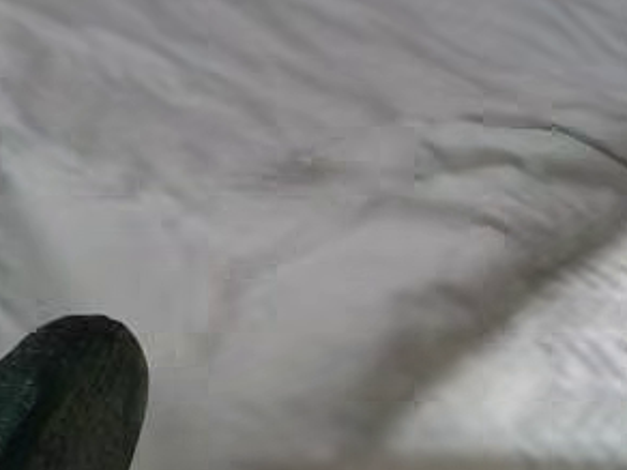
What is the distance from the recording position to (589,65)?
759 mm

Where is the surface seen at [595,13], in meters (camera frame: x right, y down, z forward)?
(0.266, -0.207, 0.825)

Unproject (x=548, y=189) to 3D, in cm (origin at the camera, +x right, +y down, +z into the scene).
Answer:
(14.5, -2.7, 53.8)

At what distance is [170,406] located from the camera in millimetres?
437

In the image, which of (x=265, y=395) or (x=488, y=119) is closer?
(x=265, y=395)

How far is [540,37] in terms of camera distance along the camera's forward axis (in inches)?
31.81

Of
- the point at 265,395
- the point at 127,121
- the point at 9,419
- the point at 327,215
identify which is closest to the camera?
the point at 9,419

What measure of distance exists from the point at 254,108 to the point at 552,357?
0.348 meters

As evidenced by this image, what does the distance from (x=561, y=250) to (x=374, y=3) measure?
46.4 centimetres

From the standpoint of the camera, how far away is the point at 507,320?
0.500 metres

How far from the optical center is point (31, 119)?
73.9cm

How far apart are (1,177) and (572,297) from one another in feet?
1.148

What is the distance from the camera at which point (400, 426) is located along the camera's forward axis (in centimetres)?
46.0

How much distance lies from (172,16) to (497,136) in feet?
1.566

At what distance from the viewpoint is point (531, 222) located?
519mm

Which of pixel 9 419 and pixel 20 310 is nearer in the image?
pixel 9 419

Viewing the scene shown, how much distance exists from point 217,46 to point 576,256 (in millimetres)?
452

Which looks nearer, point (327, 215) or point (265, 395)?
point (265, 395)

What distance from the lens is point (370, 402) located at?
0.449m

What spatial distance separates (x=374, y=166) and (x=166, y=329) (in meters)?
0.177

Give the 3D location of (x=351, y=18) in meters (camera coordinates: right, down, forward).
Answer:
(0.037, -0.215, 0.883)

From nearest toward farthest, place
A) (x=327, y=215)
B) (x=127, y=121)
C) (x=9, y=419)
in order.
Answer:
(x=9, y=419) → (x=327, y=215) → (x=127, y=121)

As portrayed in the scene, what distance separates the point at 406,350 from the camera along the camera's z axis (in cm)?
46.3
